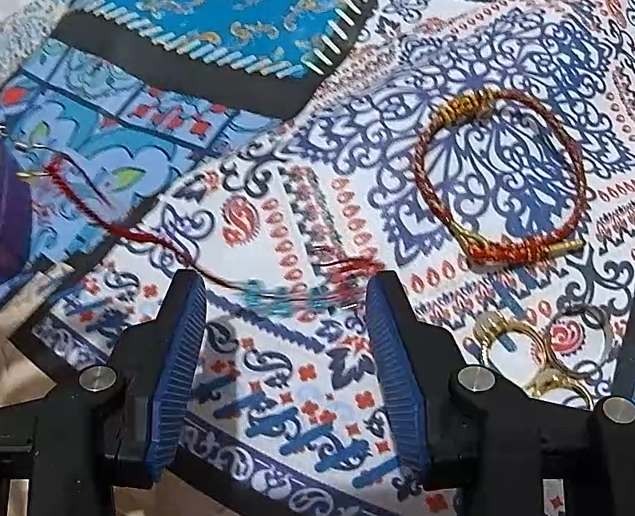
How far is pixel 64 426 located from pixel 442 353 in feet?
0.221

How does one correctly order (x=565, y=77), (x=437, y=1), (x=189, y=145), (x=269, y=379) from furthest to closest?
(x=437, y=1) > (x=189, y=145) > (x=565, y=77) > (x=269, y=379)

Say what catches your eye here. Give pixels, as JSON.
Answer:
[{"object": "red-and-gold braided bracelet", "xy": [500, 180]}]

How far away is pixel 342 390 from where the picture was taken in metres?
0.132

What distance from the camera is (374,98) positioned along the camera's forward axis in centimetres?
17.3

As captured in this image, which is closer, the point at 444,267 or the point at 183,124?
the point at 444,267

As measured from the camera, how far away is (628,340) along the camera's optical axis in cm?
12.8

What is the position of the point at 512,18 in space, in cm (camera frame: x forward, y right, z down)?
(18.9, 9.0, -10.2)

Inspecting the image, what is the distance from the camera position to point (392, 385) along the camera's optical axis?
98 millimetres

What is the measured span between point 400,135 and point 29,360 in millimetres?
144

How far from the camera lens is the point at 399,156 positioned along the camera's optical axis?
0.162m

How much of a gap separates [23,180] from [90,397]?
7.63 inches

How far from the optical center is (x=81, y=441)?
0.215 ft

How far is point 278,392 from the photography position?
13.2cm

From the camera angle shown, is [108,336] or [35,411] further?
[108,336]

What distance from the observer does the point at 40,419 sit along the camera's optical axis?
6.8 cm

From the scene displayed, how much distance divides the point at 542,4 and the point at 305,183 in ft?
0.489

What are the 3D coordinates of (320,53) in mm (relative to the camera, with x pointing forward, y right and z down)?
(252, 2, -111)
